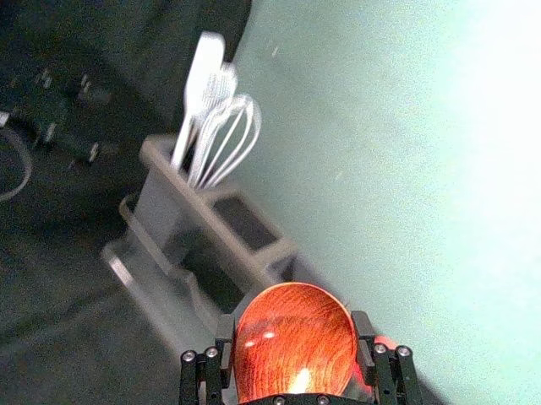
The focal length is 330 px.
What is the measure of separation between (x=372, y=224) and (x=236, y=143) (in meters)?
0.448

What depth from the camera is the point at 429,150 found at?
0.692 meters

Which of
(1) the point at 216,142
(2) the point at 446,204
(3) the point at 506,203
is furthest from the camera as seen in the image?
(1) the point at 216,142

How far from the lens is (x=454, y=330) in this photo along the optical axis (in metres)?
0.745

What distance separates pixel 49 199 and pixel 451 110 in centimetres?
69.9

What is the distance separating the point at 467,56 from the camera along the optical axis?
0.620m

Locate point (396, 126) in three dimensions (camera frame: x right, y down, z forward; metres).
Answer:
(0.273, -0.165, 0.718)

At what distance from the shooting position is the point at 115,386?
0.295 metres

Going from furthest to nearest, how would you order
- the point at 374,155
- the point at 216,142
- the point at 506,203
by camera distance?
the point at 216,142 → the point at 374,155 → the point at 506,203

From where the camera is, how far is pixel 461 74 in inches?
24.87

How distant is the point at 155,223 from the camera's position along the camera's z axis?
325mm

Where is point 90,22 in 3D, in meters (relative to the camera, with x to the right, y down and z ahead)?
(-0.405, -0.408, 0.743)

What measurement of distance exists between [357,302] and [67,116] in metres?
0.767

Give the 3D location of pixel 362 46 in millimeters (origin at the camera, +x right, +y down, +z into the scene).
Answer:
(201, -341, 721)

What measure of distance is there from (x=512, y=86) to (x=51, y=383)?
0.784 meters

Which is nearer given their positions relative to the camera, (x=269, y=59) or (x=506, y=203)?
(x=506, y=203)

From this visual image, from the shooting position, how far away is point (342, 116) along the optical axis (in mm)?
779

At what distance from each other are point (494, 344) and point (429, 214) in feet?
1.013

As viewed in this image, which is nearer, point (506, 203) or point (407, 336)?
point (506, 203)

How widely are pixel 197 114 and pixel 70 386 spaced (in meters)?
0.254

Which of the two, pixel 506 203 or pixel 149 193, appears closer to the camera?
pixel 149 193

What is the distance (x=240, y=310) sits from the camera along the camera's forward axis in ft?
0.928

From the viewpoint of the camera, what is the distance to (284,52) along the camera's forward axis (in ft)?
2.712
